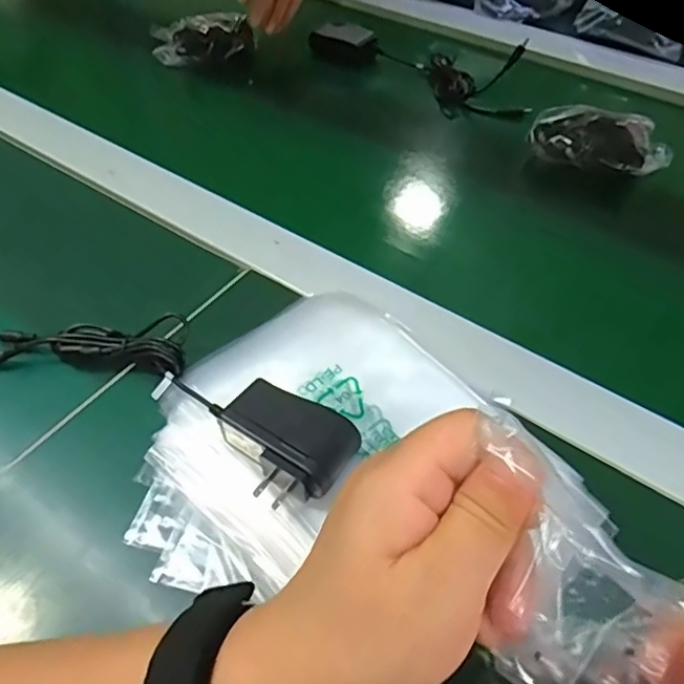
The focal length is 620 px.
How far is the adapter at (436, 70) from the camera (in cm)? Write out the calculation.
Endpoints: (308, 38), (521, 57)
True size ≈ 23.8 cm
Size in pixels = √((521 - 308)² + (57 - 38)²) = 214 px
Depth = focal length × true size / size in pixels = 620 × 23.8 / 214 = 69.0 cm
